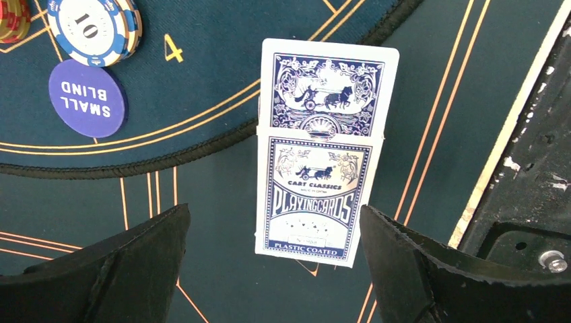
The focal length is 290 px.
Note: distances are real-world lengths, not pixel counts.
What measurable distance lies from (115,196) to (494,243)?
261 mm

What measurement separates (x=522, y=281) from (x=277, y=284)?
0.195 meters

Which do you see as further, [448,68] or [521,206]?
[521,206]

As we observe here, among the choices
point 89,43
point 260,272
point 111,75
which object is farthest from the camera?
point 260,272

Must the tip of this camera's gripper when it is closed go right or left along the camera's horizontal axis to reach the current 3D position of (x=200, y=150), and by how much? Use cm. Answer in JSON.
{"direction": "left", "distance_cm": 4.8}

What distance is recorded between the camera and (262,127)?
0.151 m

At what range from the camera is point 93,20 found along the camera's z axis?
0.462 ft

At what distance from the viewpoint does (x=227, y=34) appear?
15.3 centimetres

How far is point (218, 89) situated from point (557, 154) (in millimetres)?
196

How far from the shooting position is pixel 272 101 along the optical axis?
0.145 m

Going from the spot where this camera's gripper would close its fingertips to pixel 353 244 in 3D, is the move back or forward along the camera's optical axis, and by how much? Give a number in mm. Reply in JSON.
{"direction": "forward", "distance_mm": 30}

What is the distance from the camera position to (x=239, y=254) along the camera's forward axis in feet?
0.713

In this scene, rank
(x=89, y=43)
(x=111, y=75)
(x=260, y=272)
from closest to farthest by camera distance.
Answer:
(x=89, y=43) < (x=111, y=75) < (x=260, y=272)

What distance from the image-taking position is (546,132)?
0.158 m

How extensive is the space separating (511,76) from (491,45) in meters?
0.020

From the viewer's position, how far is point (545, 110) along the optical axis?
15.4 cm

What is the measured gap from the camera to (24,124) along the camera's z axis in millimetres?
188

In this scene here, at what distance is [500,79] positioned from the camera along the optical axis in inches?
5.94

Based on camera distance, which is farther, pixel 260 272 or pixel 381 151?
pixel 260 272

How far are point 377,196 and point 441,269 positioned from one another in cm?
11.5

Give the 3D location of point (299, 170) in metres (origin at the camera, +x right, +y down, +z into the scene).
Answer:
(0.005, 0.004, 0.160)

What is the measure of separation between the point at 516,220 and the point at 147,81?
0.241 metres

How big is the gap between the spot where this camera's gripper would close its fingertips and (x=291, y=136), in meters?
0.040

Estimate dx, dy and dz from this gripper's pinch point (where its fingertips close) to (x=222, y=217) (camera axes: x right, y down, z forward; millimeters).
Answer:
(-40, 14, 57)

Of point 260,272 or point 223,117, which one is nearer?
point 223,117

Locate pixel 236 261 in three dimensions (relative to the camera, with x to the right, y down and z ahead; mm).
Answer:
(-41, 74, 220)

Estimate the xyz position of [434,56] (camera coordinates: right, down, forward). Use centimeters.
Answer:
(7.5, -5.6, 15.0)
